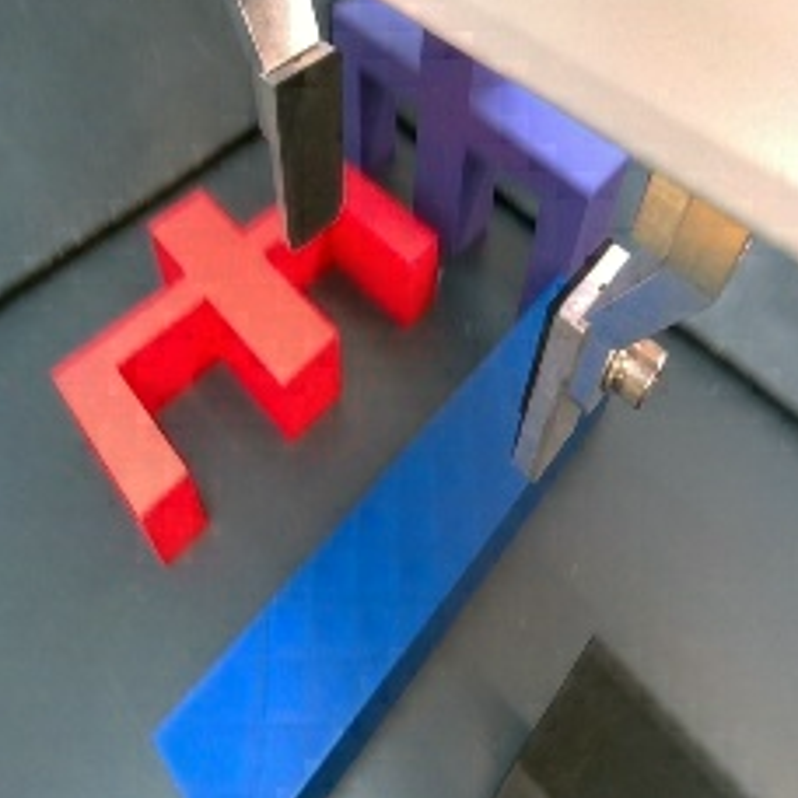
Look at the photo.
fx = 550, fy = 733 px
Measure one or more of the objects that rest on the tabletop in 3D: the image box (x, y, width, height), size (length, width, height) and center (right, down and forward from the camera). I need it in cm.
1. red plastic block: [52, 168, 386, 396], [15.4, 10.1, 3.0], [-7.1, -2.5, 24.9] cm

